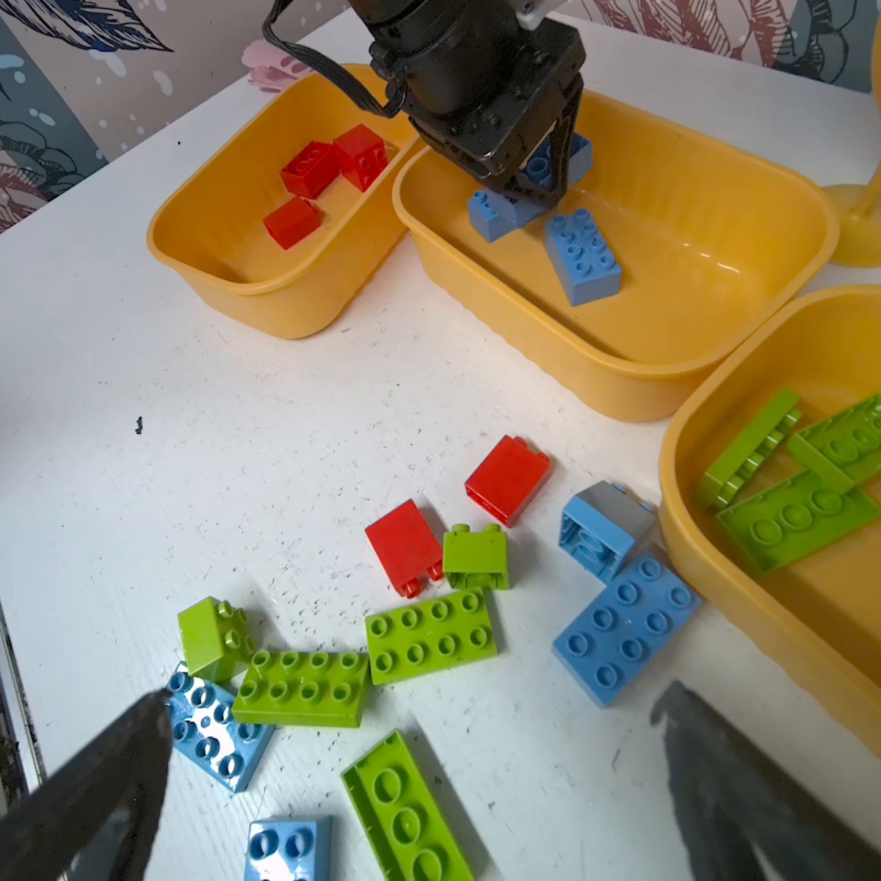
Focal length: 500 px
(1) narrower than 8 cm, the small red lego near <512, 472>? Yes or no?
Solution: yes
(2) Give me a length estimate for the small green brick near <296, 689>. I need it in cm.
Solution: Around 6.3 cm, longest side.
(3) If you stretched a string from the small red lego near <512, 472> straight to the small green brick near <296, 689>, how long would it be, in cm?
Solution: Looks like 15.2 cm.
